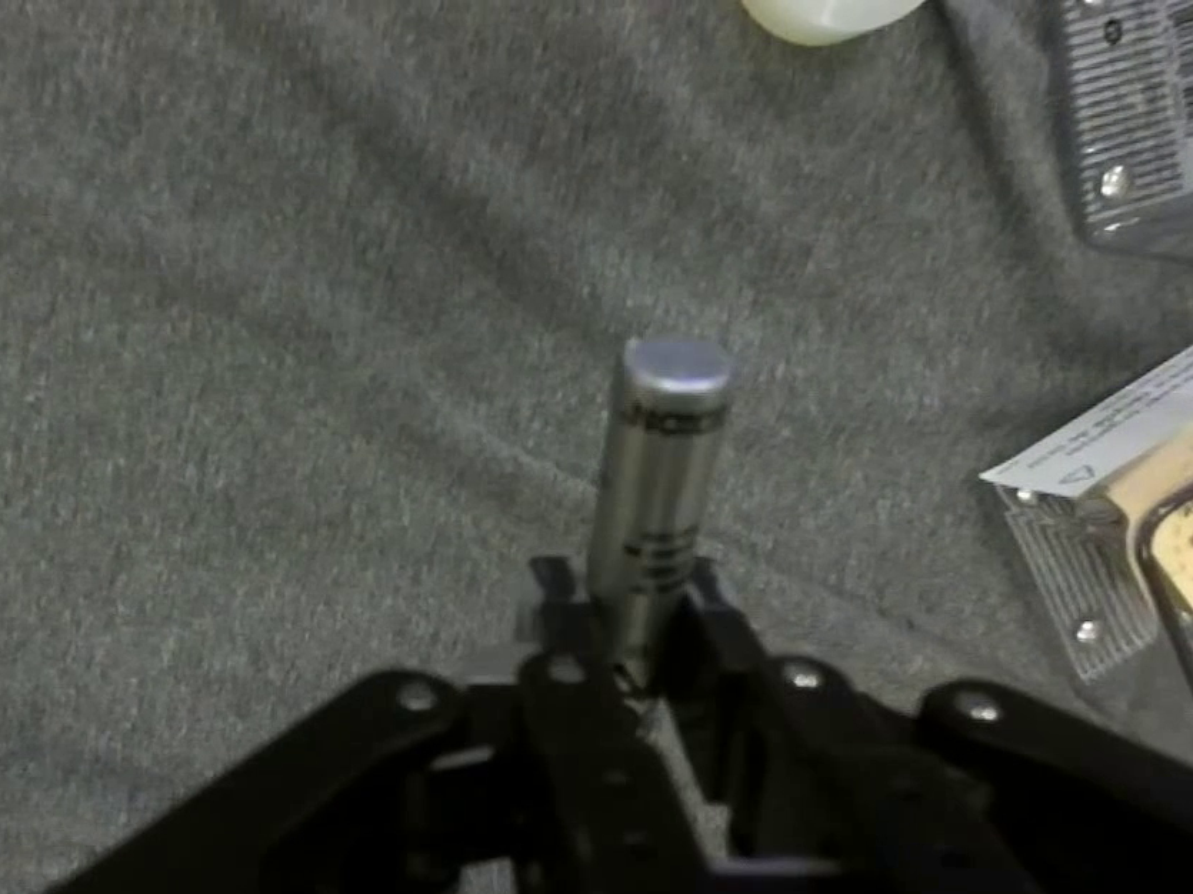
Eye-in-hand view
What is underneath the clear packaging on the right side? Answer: A grey cloth
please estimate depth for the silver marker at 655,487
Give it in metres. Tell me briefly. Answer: 0.143 m.
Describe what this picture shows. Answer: A black gripper holds a shiny silver cylinder above a wrinkled grey cloth, with a pale rounded object and some clear packaging partly visible near the edges.
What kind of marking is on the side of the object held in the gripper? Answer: It has dark printed lettering on its side.
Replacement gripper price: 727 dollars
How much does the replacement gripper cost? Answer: 727 dollars
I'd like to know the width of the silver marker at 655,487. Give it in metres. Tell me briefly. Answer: Roughly 0.015 m.
